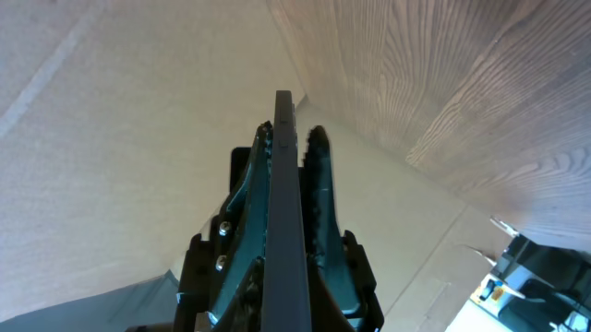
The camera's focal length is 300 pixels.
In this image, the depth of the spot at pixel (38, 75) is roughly 34 cm.
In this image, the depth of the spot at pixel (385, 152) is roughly 95 cm.
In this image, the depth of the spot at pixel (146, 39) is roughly 42 cm.
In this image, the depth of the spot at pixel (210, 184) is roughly 84 cm.
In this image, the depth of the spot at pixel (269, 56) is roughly 68 cm.
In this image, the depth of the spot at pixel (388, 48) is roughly 45 cm.
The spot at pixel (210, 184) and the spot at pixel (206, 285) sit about 71 cm from each other.
